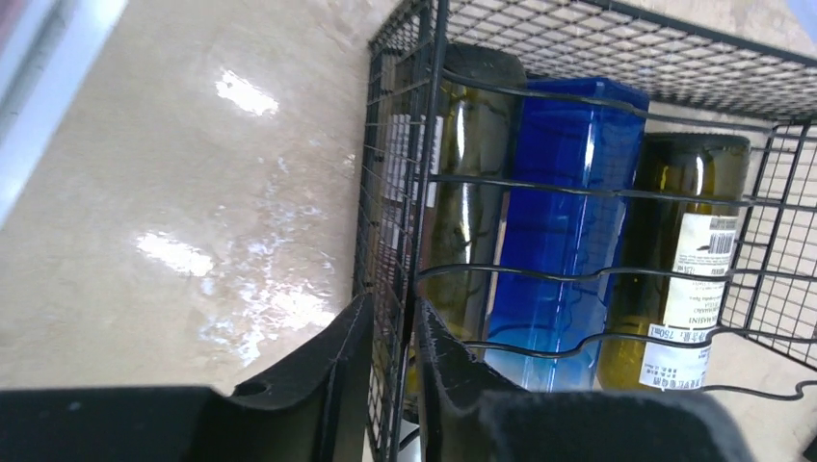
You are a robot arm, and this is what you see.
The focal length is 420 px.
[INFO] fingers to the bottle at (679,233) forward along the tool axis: 9.9 cm
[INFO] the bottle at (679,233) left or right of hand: right
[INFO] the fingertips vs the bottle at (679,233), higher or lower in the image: lower
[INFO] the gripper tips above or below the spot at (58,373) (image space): above
